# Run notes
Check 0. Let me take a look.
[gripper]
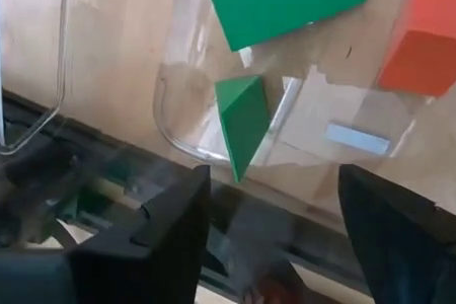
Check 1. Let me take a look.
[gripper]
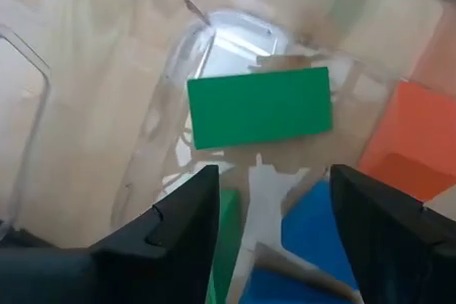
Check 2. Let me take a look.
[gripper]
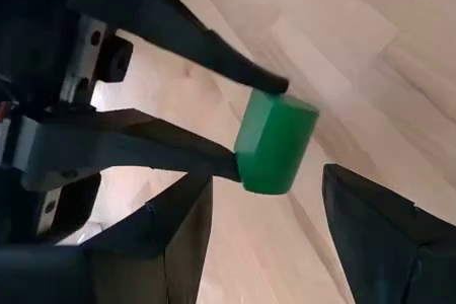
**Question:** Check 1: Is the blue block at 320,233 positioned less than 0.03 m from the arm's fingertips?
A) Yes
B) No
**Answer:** B

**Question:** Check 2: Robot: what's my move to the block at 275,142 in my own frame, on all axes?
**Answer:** Right 0.002 m, up 0.011 m, forward 0.008 m.

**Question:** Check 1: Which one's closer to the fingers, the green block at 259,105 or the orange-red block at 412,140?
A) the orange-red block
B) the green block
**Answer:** B

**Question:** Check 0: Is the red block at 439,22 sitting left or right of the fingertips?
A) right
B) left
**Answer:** A

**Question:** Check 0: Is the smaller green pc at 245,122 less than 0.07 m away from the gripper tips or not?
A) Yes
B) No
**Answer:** A

